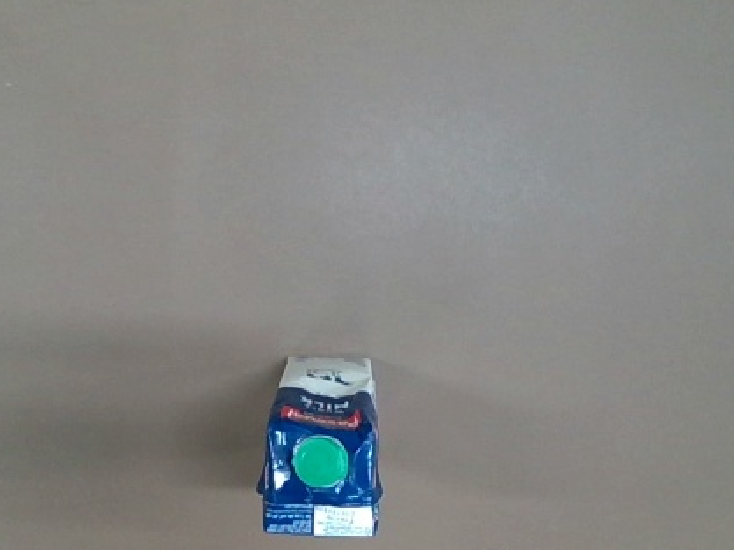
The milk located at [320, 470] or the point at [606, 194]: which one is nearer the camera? the milk located at [320, 470]
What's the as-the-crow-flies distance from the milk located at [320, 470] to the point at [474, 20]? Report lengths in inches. 16.2 in
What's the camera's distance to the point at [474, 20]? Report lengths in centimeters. 60.9 cm
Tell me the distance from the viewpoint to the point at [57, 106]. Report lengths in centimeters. 59.1 cm
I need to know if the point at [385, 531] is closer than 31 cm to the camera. nope
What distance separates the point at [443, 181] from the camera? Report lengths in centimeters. 61.3 cm
